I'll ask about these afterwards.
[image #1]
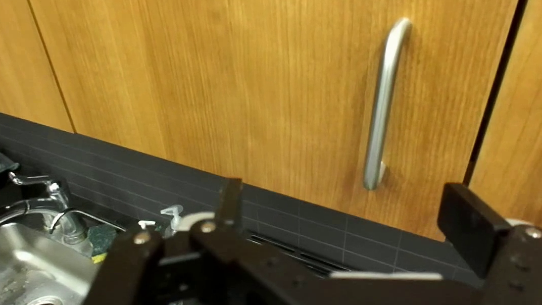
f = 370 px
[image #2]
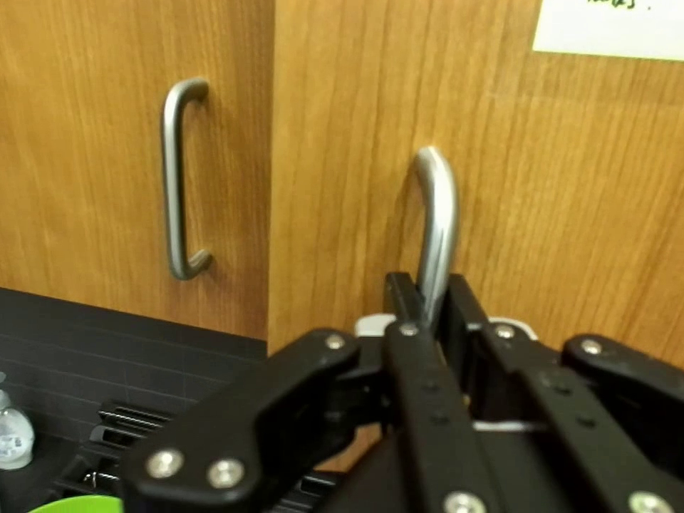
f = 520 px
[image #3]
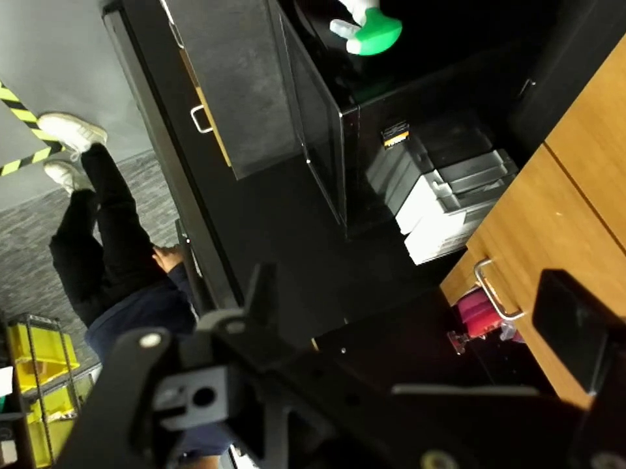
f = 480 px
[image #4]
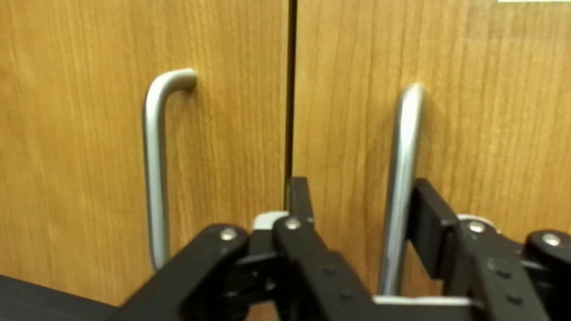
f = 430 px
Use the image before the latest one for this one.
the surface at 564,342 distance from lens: 5.6 inches
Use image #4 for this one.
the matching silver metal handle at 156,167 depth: 7.1 inches
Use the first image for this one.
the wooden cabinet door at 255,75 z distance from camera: 10.1 inches
